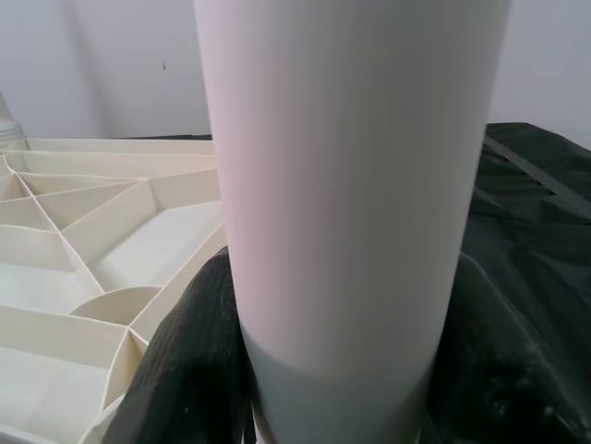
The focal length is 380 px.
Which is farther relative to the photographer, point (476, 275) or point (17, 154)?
point (17, 154)

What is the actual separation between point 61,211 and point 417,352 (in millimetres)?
349

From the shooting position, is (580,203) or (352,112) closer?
(352,112)

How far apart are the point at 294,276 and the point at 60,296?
230mm

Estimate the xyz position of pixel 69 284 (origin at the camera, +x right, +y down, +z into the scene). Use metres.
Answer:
(-0.144, 0.044, 0.238)

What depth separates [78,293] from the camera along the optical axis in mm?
228

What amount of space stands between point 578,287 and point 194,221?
0.280 m

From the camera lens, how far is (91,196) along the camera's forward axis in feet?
1.102

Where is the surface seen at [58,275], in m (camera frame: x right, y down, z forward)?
(-0.158, 0.040, 0.249)

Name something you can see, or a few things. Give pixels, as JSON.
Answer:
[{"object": "leg", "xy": [352, 185]}]

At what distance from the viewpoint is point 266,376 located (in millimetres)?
61

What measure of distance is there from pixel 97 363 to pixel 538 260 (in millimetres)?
269

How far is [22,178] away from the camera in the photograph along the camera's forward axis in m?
0.388

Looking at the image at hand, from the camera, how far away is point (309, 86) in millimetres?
50

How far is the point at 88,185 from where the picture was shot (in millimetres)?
371

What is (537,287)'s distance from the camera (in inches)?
8.93

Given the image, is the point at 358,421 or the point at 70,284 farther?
the point at 70,284

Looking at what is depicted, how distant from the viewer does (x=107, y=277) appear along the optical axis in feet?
0.821
